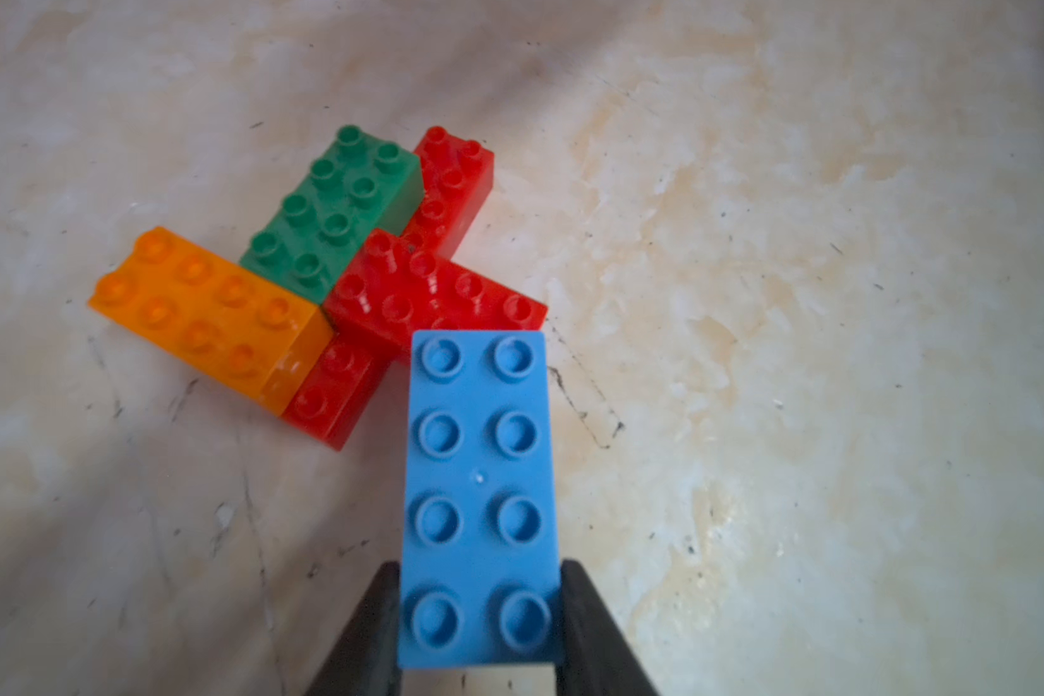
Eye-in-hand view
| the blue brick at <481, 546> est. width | 1.2 inches |
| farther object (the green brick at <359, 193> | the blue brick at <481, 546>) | the green brick |
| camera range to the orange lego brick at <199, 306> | 5.0 inches |
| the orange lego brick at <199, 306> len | 2.6 inches |
